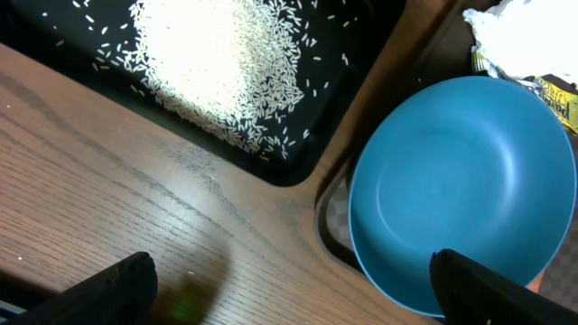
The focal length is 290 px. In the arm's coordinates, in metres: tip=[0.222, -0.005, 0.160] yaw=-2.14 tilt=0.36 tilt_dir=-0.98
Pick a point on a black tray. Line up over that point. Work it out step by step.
Black tray: pixel (29, 34)
Going straight down, the gripper lands at: (264, 185)
Gap right in the picture ≈ -0.175 m
Gap up in the picture ≈ 0.111 m
Picture right, in the arm's axes = (cos(yaw), sin(yaw)) = (cos(-2.14), sin(-2.14)) = (-0.539, -0.842)
Picture up, in the arm's axes = (-sin(yaw), cos(yaw)) = (0.842, -0.539)
Move = gap right * picture right + gap up * picture up = -0.175 * (-0.539, -0.842) + 0.111 * (0.842, -0.539) = (0.188, 0.088) m
Goal = tip + move = (0.222, -0.005) + (0.188, 0.088) = (0.410, 0.083) m
Distance to move = sqrt(0.188^2 + 0.088^2) = 0.208 m
Lined up already (within 0.02 m)? 0.208 >= 0.02, so no
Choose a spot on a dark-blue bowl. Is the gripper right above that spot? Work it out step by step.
Dark-blue bowl: pixel (464, 183)
Going straight down, the gripper lands at: (264, 185)
Gap right in the picture ≈ 0.197 m
Gap up in the picture ≈ -0.008 m
Picture right, in the arm's axes = (cos(yaw), sin(yaw)) = (cos(-2.14), sin(-2.14)) = (-0.539, -0.842)
Picture up, in the arm's axes = (-sin(yaw), cos(yaw)) = (0.842, -0.539)
Move = gap right * picture right + gap up * picture up = 0.197 * (-0.539, -0.842) + (-0.008) * (0.842, -0.539) = (-0.113, -0.162) m
Goal = tip + move = (0.222, -0.005) + (-0.113, -0.162) = (0.109, -0.167) m
Distance to move = sqrt((-0.113)^2 + (-0.162)^2) = 0.198 m
Lined up (within 0.02 m)? 0.198 >= 0.02, so no
